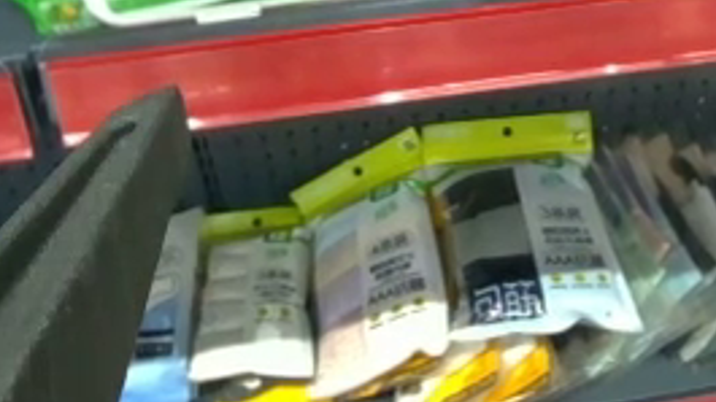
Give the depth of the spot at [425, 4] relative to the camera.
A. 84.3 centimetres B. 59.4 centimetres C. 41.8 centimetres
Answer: C
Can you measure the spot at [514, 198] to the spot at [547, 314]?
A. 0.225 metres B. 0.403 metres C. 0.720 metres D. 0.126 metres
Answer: D
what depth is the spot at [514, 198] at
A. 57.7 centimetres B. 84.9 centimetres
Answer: B
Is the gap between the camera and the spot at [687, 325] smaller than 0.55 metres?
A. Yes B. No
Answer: B
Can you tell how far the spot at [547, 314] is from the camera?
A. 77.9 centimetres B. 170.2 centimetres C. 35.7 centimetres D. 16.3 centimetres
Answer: A
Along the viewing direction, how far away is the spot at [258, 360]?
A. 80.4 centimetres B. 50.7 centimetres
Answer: A
